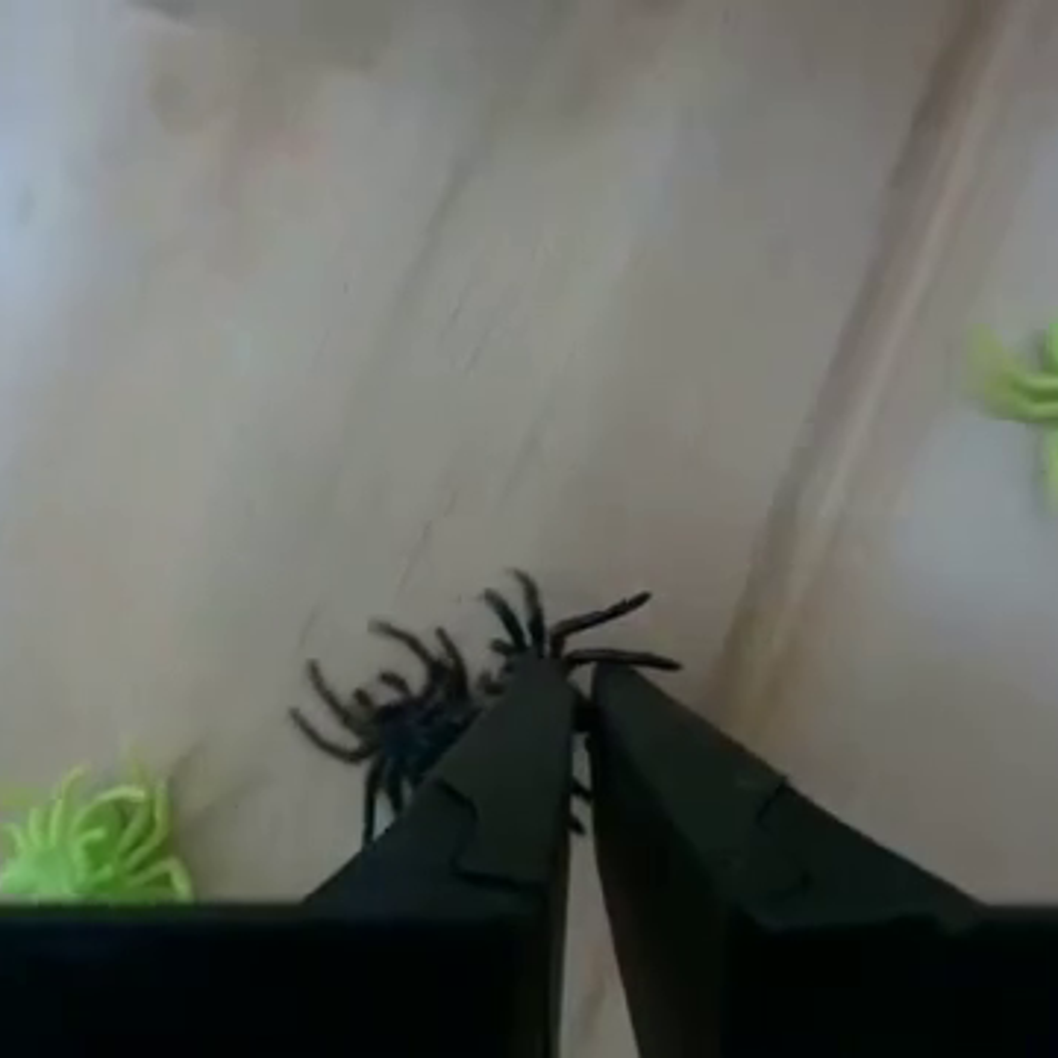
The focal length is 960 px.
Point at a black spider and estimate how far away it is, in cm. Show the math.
Pixel: (404, 730)
Endpoints: (334, 755), (465, 672)
Apparent span = sqrt((465 - 334)^2 + (755 - 672)^2) = 155 px
True span: about 2.1 cm
Distance = focal length * true span / apparent span = 960 * 2.1 / 155 = 13.0 cm
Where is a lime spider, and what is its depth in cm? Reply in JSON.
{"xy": [89, 841], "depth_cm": 13.3}
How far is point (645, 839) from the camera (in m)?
0.078
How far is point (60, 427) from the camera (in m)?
0.141
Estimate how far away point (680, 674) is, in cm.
12.3
